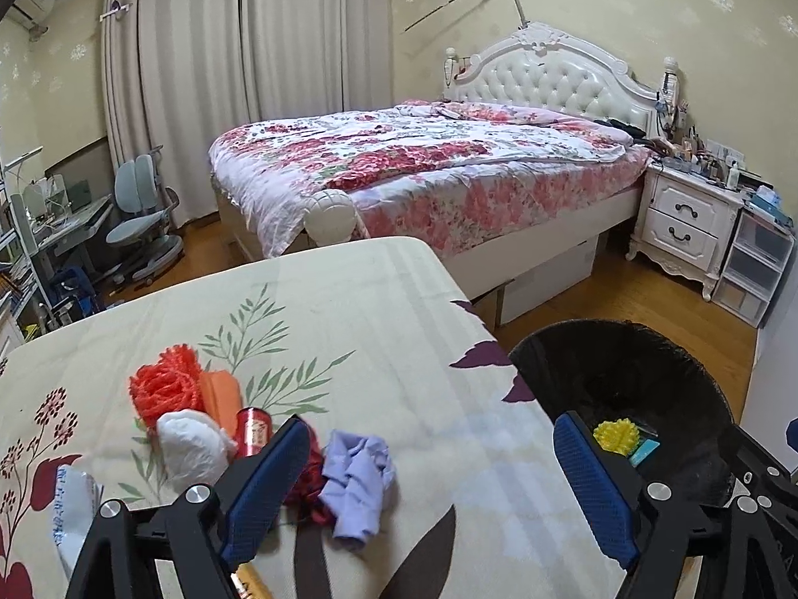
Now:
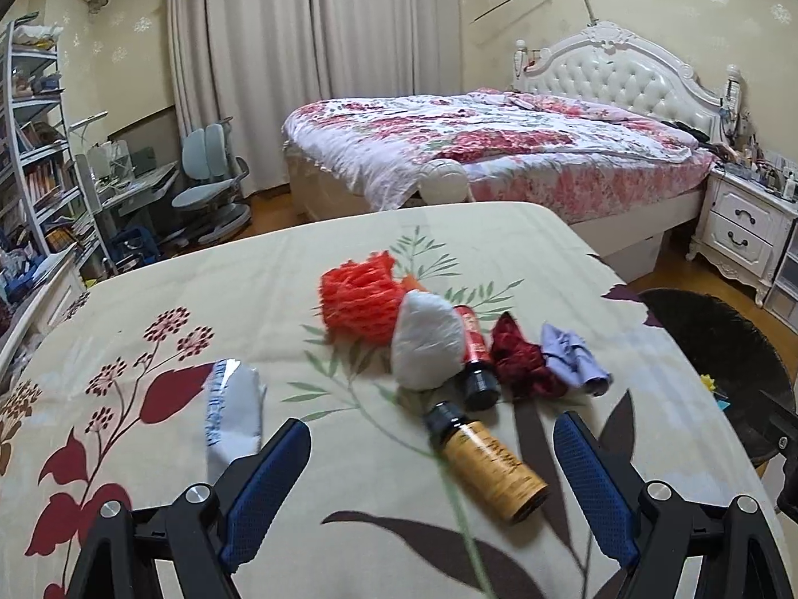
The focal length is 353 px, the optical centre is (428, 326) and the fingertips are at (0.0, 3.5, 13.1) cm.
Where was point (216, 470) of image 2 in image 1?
[66, 566]
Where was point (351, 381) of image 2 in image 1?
[160, 487]
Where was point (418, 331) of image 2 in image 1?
[170, 460]
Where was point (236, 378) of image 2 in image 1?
[72, 483]
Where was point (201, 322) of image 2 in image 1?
[72, 407]
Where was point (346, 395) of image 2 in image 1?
[155, 502]
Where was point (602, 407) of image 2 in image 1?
[405, 537]
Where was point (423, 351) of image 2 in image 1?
[179, 480]
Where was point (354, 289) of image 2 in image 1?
[145, 397]
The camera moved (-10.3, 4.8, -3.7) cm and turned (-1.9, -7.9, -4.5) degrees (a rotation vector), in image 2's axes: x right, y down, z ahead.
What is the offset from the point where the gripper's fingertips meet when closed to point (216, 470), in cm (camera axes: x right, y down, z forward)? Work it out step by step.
In image 1: (66, 566)
Lens distortion: too large to triangulate
Estimated depth ≈ 15.0 cm
Right of the camera ≈ -11.2 cm
Down from the camera ≈ 7.6 cm
Offset = (right, down, depth) - fingertips = (-11.2, 7.6, 15.0) - (0.0, 3.5, 13.1) = (-11.2, 4.1, 1.9) cm
Between the fingers? no
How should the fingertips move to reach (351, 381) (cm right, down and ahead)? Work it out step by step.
In image 1: (160, 487)
Lens distortion: too large to triangulate
Estimated depth ≈ 21.6 cm
Right of the camera = (x - centre x) × depth / focal length = (351 - 428) × 21.6 / 353 = -4.7 cm
Down from the camera = (y - centre y) × depth / focal length = (381 - 326) × 21.6 / 353 = 3.4 cm
Offset = (right, down, depth) - fingertips = (-4.7, 3.4, 21.6) - (0.0, 3.5, 13.1) = (-4.7, -0.1, 8.5) cm
Between the fingers? no
